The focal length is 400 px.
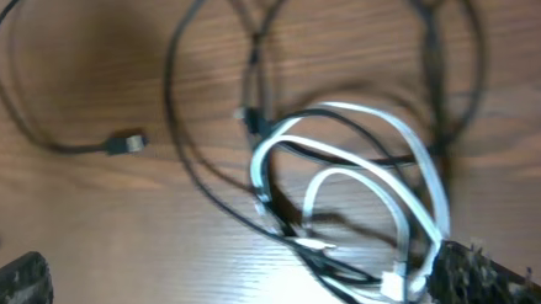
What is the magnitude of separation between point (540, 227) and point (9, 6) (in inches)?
18.24

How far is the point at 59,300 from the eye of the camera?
1.249 ft

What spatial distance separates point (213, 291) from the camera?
326mm

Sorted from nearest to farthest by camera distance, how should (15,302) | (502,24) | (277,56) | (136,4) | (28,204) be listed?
1. (15,302)
2. (502,24)
3. (277,56)
4. (136,4)
5. (28,204)

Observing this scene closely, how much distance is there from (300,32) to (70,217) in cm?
26.9

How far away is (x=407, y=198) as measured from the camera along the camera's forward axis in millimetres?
265

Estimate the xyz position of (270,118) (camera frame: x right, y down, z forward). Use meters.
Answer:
(-0.001, -0.025, 0.295)

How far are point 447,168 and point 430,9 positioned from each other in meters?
0.10

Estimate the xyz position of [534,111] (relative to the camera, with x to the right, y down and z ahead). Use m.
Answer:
(0.152, -0.024, 0.248)

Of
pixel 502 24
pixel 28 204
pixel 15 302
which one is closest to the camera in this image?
pixel 15 302

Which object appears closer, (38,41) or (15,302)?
(15,302)

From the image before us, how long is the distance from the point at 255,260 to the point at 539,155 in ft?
0.65

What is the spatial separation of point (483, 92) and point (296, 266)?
170mm

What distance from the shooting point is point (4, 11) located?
0.36 m

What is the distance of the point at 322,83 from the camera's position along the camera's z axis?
11.06 inches

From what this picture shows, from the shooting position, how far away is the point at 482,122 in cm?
25.6

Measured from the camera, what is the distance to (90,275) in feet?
1.20

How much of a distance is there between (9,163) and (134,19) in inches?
8.11

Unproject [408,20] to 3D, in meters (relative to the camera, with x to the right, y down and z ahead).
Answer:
(0.087, -0.084, 0.261)

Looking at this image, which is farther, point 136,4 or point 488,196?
point 136,4

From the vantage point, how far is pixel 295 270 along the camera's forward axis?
303mm

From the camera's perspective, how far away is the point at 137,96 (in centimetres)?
32.6

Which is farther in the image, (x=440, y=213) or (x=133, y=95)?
(x=133, y=95)
